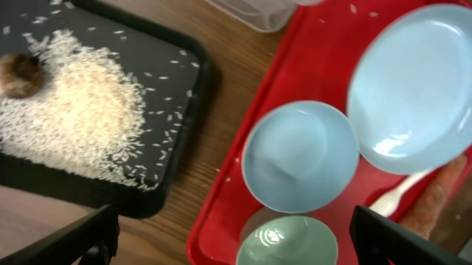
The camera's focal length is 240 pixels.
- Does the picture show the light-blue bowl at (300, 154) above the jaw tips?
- Yes.
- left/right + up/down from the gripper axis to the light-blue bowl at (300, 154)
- Right: 76 mm, then down: 76 mm.
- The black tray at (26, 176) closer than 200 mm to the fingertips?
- No.
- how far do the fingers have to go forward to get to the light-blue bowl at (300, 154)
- Approx. 174 mm.
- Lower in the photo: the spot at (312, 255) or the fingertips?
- The spot at (312, 255).
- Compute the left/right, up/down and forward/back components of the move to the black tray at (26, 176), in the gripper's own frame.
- Left: 214 mm, then down: 74 mm, then forward: 127 mm.
